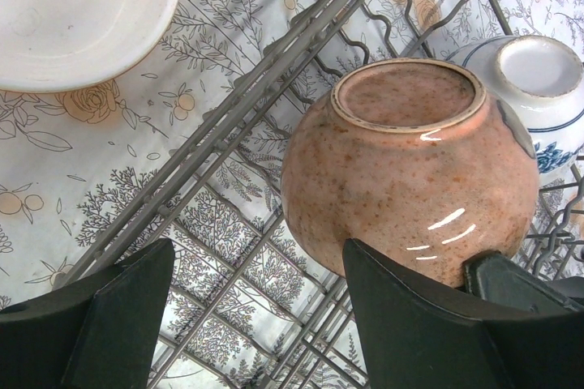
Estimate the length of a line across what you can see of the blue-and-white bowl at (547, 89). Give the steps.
Physical span: about 8.6 cm
Edges: (496, 36), (583, 144)
Apparent span = sqrt((583 - 496)^2 + (144 - 36)^2) = 139 px
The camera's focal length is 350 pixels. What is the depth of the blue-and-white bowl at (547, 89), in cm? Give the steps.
Depth = focal length * physical span / apparent span = 350 * 8.6 / 139 = 21.7 cm
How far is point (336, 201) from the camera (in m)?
0.151
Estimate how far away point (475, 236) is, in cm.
13.7
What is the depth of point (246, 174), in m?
0.226
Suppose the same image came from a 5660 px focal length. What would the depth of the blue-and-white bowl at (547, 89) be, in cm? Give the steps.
Depth = focal length * physical span / apparent span = 5660 * 8.6 / 139 = 350.2 cm
